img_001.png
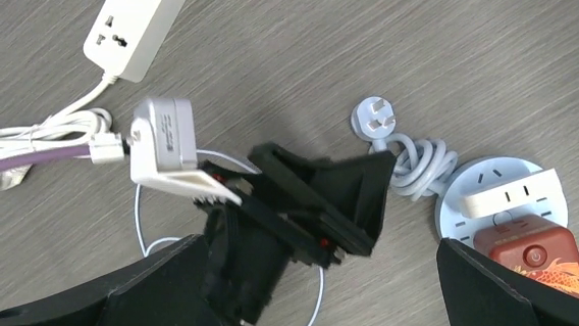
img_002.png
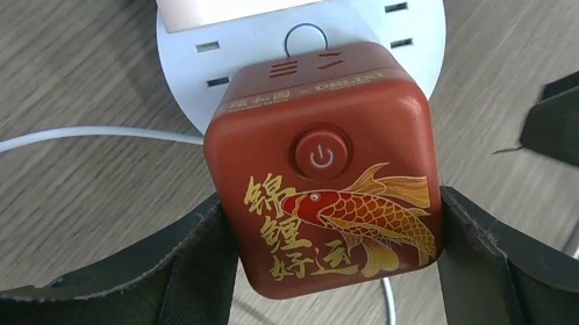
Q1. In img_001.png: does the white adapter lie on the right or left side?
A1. right

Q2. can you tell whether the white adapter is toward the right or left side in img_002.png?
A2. right

